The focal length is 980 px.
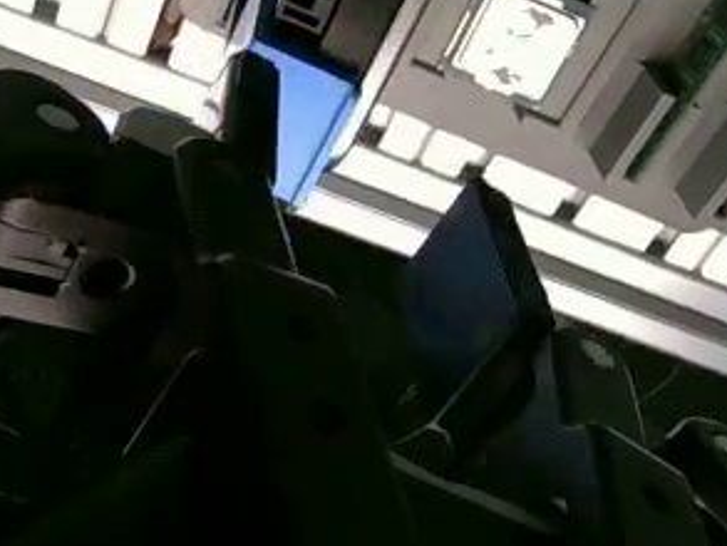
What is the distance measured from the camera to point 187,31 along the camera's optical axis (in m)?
0.326

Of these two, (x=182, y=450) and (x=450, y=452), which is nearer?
(x=182, y=450)

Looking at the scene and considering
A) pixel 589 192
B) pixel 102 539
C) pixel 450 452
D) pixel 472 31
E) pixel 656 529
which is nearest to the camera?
pixel 102 539

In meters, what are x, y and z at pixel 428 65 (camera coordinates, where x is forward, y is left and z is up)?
(0.318, -0.020, 0.067)

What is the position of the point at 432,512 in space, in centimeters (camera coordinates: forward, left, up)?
(9.0, -0.6, -2.2)

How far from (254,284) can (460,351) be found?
0.049m

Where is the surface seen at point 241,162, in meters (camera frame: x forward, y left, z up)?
(0.121, 0.015, 0.014)

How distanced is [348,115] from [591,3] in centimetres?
16.5

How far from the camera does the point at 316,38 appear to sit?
0.554 ft

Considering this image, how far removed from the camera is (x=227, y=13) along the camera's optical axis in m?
0.295

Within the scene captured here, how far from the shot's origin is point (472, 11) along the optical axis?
30.7cm

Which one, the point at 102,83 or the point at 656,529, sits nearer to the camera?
the point at 656,529

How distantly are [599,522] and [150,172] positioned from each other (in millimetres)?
61

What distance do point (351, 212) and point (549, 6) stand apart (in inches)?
4.16

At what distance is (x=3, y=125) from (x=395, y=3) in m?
0.085

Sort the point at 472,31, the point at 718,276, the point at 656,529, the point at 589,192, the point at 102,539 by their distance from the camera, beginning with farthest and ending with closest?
the point at 718,276 → the point at 589,192 → the point at 472,31 → the point at 656,529 → the point at 102,539

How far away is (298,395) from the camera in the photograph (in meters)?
0.083

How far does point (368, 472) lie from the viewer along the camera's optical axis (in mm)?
80

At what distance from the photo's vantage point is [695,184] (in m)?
0.344

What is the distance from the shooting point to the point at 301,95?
0.170 meters

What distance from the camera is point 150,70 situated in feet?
1.096

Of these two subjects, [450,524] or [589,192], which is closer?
[450,524]

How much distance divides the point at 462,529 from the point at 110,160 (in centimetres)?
5.5
